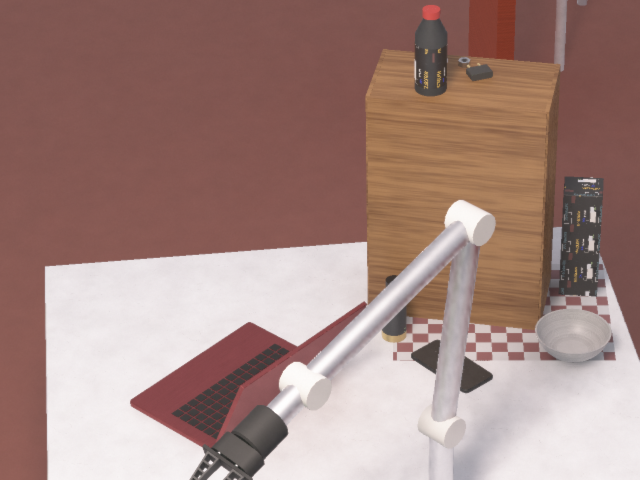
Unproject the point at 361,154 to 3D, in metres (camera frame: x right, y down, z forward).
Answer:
(0.106, -0.217, 5.804)

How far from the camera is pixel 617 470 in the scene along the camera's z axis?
3.797m

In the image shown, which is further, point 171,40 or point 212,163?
point 171,40

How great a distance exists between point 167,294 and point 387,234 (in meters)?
0.450

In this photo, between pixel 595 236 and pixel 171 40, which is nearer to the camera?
pixel 595 236

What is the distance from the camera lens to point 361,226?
5532 mm

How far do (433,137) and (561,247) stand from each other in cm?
37.6

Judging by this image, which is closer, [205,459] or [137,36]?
[205,459]

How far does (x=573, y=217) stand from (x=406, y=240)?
0.308 meters

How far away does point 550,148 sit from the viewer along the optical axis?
3.968m

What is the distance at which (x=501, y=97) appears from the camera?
3.913 m

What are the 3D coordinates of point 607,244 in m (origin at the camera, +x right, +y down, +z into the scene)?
(0.686, 0.011, 5.448)

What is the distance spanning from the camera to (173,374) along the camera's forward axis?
4017 mm

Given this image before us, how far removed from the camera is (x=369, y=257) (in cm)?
411.0

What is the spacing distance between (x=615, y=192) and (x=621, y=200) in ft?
0.124

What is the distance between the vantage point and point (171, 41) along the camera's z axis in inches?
248.39

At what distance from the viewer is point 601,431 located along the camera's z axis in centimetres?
388.2
